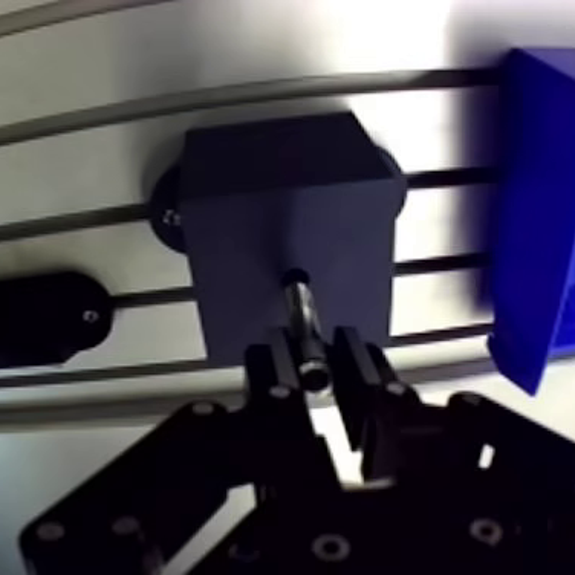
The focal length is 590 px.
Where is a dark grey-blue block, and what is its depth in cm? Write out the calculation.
Pixel: (289, 230)
Endpoints: (180, 250), (395, 225)
Size in pixels = √((395 − 180)² + (250 − 225)²) = 216 px
Actual size ≈ 7.6 cm
Distance = focal length × actual size ÷ size in pixels = 590 × 7.6 ÷ 216 = 20.8 cm
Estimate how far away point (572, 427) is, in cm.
35.6
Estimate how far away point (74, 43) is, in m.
0.225
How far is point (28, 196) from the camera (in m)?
0.268
